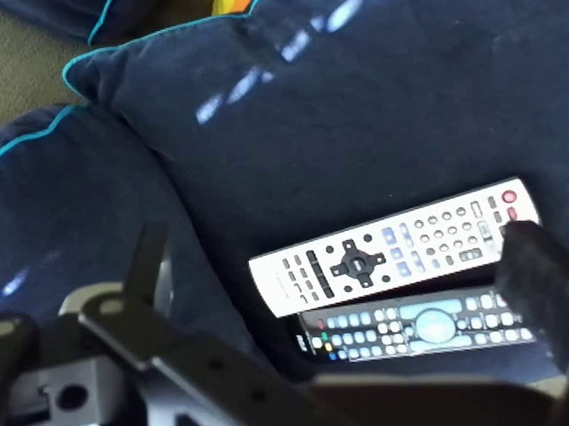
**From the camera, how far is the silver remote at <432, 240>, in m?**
0.393 meters.

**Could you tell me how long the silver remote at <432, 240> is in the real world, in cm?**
18.7 centimeters.

